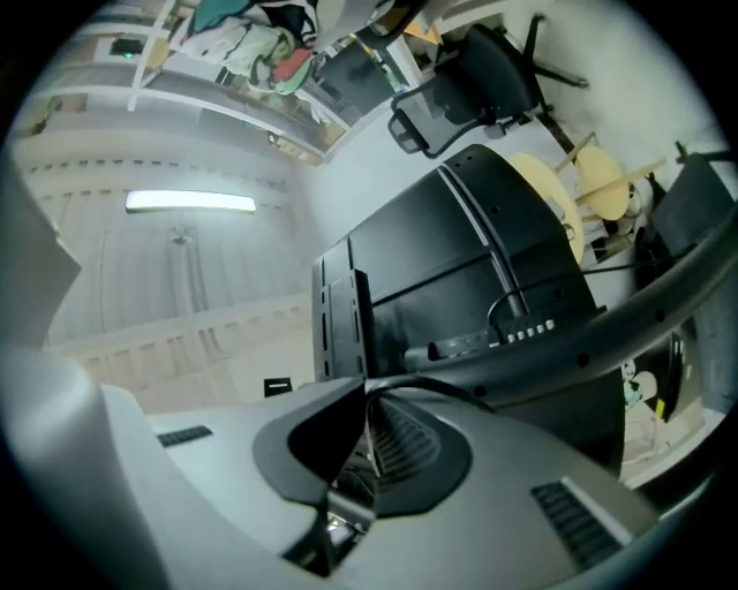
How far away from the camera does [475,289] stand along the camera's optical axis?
0.860ft

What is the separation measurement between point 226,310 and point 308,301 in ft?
3.30

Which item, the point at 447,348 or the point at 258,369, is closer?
the point at 447,348

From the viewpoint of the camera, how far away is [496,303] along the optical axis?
0.23 metres

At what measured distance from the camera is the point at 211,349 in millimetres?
1180

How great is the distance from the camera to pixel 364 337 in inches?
11.76

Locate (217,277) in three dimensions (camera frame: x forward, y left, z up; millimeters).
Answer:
(1447, 1544, 155)

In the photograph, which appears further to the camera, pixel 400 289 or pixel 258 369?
pixel 258 369

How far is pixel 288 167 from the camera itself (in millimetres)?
2488

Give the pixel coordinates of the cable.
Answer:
(446, 391)

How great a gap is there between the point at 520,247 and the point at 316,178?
254.6 centimetres

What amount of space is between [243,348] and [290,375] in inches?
22.14

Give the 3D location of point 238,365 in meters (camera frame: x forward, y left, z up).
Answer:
(1.317, 1.204, -0.683)

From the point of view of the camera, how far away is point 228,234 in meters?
1.68

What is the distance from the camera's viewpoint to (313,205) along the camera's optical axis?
6.908 ft

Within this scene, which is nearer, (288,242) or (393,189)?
(393,189)

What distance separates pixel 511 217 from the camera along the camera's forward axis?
0.22 m

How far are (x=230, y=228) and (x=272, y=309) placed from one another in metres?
1.14
